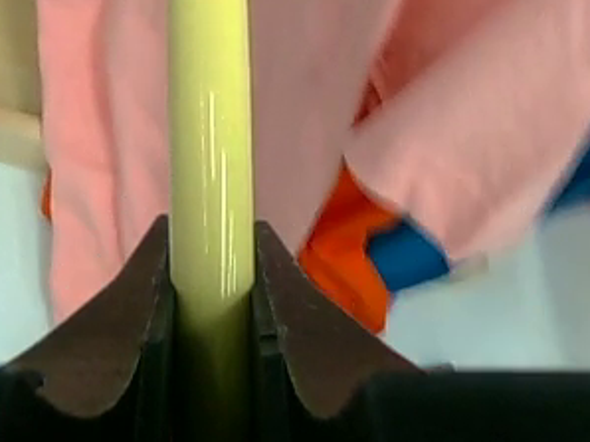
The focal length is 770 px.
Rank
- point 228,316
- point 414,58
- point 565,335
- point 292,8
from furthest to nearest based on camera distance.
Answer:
point 565,335, point 292,8, point 414,58, point 228,316

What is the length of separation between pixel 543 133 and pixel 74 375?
0.23 metres

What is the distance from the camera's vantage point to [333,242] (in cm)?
47.7

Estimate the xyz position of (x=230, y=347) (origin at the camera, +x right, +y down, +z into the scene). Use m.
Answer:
(-0.009, 0.017, 0.106)

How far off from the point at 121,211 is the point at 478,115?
0.28 meters

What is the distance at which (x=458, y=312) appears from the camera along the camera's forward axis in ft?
2.16

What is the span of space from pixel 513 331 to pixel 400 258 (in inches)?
8.85

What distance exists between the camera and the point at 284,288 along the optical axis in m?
0.11

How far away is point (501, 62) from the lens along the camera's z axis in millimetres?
269

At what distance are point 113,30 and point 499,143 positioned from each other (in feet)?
0.97

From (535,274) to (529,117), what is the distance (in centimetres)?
45.6

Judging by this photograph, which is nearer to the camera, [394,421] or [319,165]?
[394,421]

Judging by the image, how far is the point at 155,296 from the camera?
4.03 inches

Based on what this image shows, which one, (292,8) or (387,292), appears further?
(387,292)

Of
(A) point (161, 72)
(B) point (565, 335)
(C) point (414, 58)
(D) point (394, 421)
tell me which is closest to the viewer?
(D) point (394, 421)

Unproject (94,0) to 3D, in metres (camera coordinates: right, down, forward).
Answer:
(-0.132, -0.144, 0.488)

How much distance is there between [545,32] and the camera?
260 millimetres

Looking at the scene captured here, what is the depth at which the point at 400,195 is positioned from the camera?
30.9cm

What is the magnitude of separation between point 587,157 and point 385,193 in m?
0.13

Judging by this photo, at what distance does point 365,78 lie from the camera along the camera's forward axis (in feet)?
1.07

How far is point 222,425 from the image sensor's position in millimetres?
104

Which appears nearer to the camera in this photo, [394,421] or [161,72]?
[394,421]

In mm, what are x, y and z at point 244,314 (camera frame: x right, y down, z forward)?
(-7, 13, 108)
